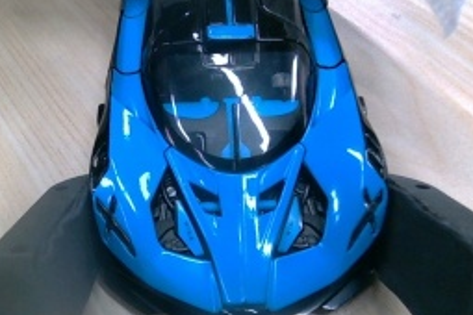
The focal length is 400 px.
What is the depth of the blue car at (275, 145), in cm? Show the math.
Physical size ~ 6.0 cm
Opposite edges: (95, 145), (379, 145)
Apparent size = 379 - 95 = 284 px
Depth = focal length * physical size / apparent size = 400 * 6.0 / 284 = 8.5 cm
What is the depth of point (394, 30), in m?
0.146
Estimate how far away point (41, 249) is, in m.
0.064
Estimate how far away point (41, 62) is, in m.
0.141
